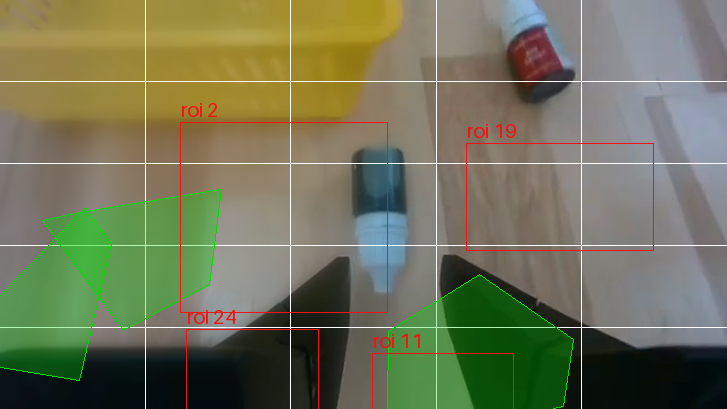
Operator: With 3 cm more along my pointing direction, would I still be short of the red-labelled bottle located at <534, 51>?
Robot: yes
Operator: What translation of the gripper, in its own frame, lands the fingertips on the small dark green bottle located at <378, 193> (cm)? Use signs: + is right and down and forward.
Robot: (-0.6, -1.8, 2.0)
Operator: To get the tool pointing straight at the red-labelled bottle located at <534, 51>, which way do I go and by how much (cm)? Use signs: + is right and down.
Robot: (5.4, -6.4)
